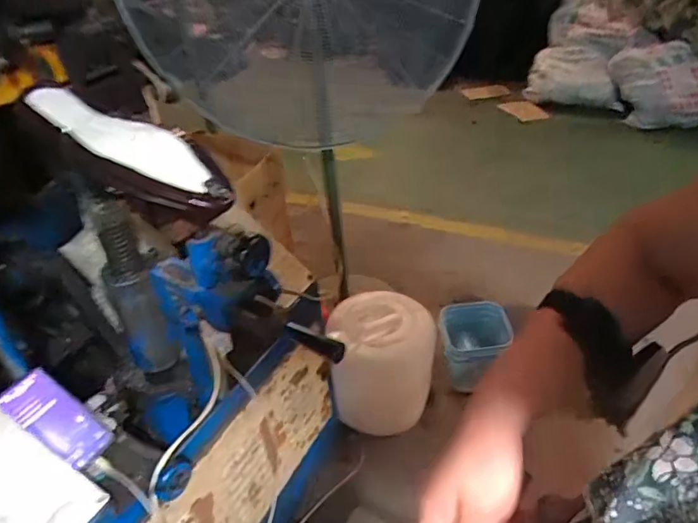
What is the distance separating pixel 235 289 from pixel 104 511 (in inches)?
13.92

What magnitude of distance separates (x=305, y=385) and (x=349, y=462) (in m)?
0.421

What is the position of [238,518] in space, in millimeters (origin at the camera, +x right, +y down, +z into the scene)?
(-207, 486, 961)

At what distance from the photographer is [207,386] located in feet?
2.965

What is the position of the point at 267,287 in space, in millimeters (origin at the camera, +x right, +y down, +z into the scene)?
(-108, 34, 675)

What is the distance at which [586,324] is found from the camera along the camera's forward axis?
1.274ft

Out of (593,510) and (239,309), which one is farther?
(239,309)

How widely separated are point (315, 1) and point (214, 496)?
925mm

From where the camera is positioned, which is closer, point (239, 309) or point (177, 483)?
point (239, 309)

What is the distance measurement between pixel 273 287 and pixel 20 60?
0.412 m

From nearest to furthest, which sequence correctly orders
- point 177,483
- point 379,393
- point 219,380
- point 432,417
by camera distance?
point 177,483, point 219,380, point 379,393, point 432,417

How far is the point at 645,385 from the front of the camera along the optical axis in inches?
14.50

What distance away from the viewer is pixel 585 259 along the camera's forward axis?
0.408 metres

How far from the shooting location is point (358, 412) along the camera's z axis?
1.371 meters

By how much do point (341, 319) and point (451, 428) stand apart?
1.672 feet

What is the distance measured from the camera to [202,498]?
860mm

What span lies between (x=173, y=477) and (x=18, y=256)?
48.5 centimetres

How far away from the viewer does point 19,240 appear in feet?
2.941

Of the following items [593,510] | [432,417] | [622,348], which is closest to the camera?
[593,510]

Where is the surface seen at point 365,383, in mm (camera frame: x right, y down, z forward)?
(45, 328, 1337)

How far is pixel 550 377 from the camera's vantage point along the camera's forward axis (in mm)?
386

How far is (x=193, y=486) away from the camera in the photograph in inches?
32.95

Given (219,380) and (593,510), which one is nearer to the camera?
(593,510)
